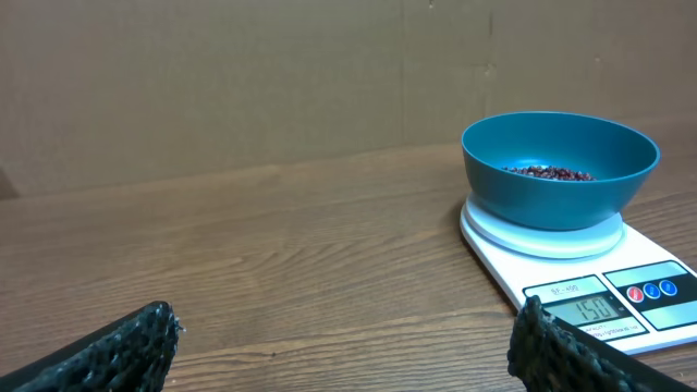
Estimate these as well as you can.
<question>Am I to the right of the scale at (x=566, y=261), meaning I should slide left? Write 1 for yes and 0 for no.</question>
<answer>0</answer>
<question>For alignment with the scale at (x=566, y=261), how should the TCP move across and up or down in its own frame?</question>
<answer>right 19.1 centimeters, then down 11.5 centimeters</answer>
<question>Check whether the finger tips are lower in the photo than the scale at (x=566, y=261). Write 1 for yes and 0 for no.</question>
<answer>1</answer>
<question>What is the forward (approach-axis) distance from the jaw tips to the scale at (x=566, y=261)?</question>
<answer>18.2 centimeters</answer>
